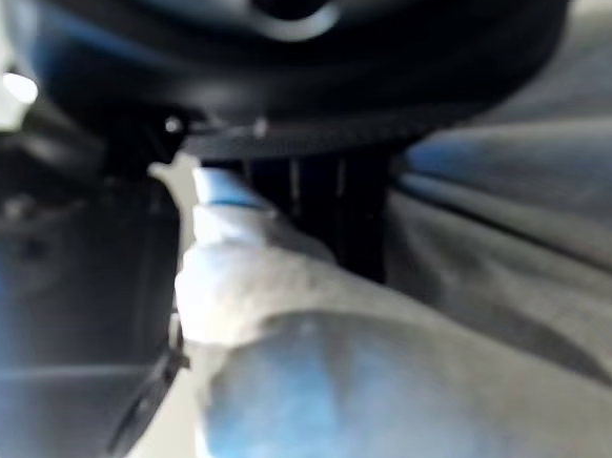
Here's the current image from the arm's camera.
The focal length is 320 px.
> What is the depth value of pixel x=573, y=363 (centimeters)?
8.4
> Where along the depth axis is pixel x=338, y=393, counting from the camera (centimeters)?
6.8
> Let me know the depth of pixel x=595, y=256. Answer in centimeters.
11.0
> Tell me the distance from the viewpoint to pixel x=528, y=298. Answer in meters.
0.101
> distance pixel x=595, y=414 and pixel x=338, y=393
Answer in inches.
2.0
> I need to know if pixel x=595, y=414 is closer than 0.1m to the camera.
yes
